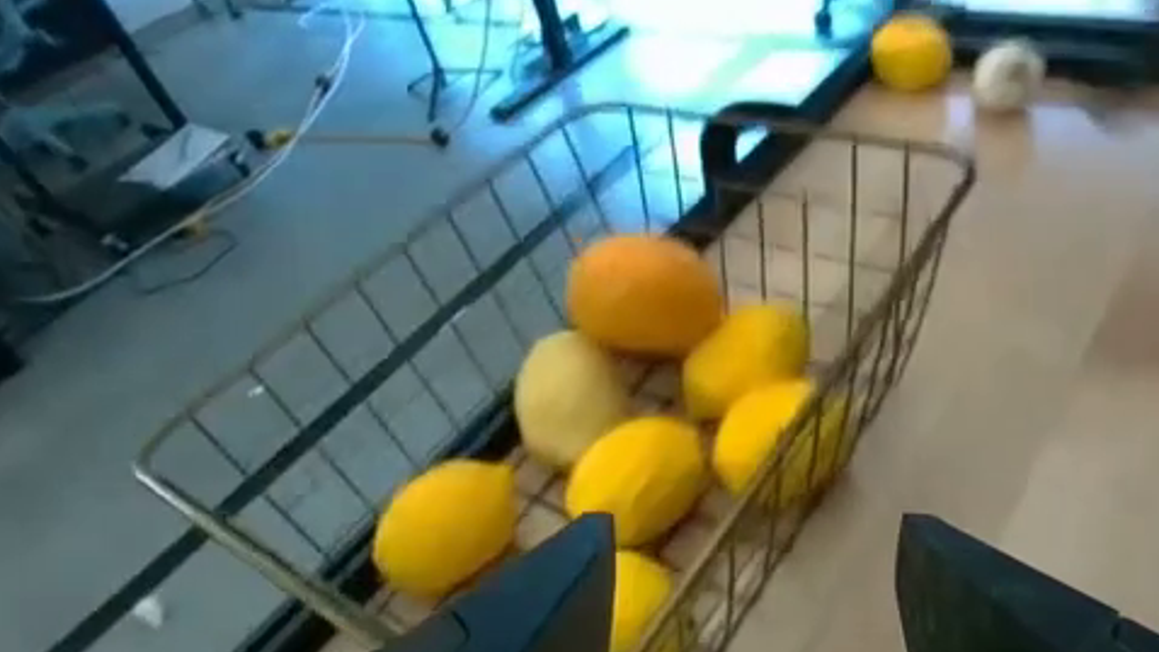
Quick check: width of the white garlic bulb seen at 1009,66?
I'd say 4.9 cm.
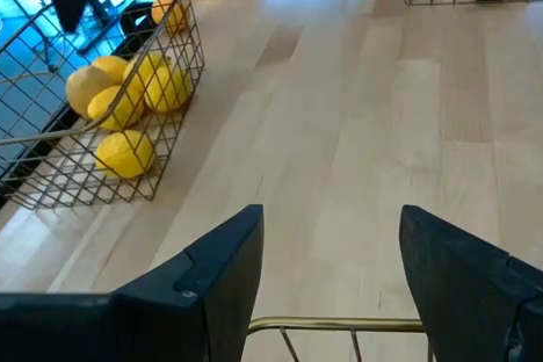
Quick check: width of the yellow lemon seen at 124,152?
I'd say 5.7 cm.
